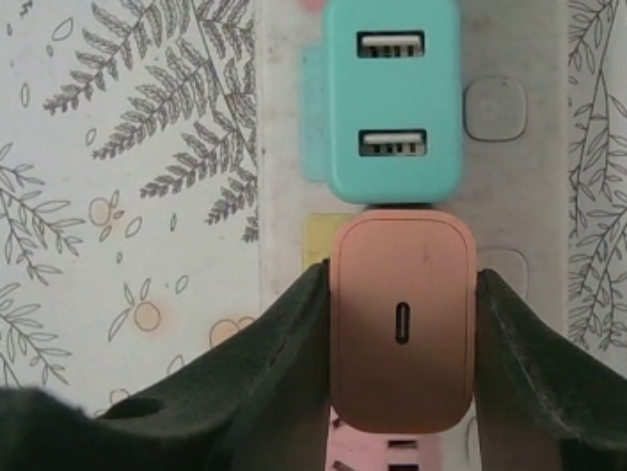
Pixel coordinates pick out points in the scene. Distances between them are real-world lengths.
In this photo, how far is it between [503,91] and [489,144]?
0.014 m

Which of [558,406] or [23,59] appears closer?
[558,406]

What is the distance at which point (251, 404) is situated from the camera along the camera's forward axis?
79mm

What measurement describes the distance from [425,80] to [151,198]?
0.374 ft

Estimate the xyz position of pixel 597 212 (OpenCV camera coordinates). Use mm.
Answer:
(82, -7, 194)

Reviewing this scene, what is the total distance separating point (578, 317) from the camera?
0.648 feet

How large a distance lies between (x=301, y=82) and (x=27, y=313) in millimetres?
115

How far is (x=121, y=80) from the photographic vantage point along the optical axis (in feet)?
0.696

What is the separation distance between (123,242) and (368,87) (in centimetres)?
11.7

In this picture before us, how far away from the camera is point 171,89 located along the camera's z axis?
210mm

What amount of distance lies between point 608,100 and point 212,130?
4.55 inches

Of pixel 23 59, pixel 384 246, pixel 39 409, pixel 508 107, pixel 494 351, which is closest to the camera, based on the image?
pixel 39 409

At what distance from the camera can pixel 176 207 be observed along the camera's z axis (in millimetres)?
214

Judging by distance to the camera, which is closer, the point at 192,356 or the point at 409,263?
the point at 409,263

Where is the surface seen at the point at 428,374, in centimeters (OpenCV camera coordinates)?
(2.2, 2.6, 13.1)

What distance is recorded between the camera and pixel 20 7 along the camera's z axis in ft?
0.704

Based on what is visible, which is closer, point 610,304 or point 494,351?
point 494,351

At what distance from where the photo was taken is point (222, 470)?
0.065 meters

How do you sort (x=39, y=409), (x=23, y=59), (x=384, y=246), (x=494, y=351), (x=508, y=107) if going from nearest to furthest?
(x=39, y=409), (x=494, y=351), (x=384, y=246), (x=508, y=107), (x=23, y=59)

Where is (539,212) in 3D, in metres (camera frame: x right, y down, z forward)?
(0.056, -0.006, 0.167)

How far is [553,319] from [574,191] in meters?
0.044

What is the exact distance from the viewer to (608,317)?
0.644ft

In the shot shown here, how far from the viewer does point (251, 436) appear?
75mm
